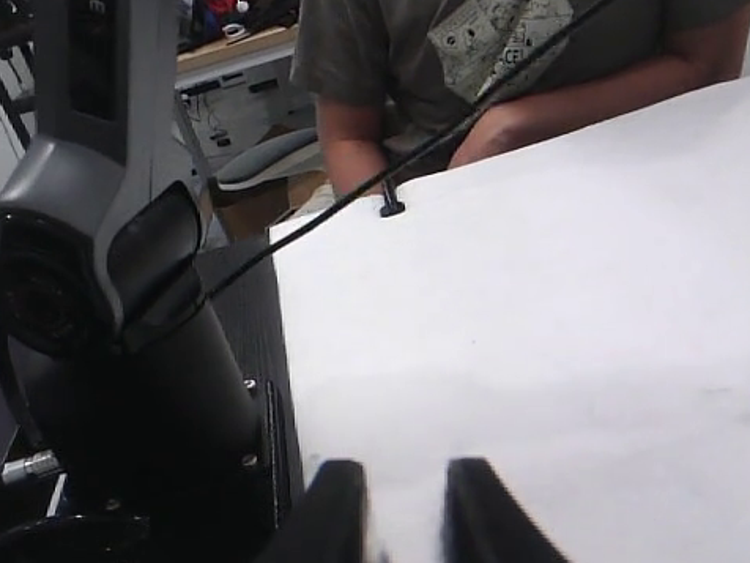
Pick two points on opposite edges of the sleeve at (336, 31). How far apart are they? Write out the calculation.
True size ≈ 9.1 cm
Edges: (300, 31), (385, 31)
Apparent size = 385 - 300 = 85 px
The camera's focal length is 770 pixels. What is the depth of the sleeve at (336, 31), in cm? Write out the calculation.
Distance from the camera = focal length × true size / apparent size = 770 × 9.1 / 85 = 82.4 cm
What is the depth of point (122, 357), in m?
0.350
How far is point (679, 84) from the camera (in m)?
0.745
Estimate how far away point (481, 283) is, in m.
0.528
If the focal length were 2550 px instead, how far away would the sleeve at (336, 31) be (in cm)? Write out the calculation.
Distance from the camera = focal length × true size / apparent size = 2550 × 9.1 / 85 = 273.0 cm
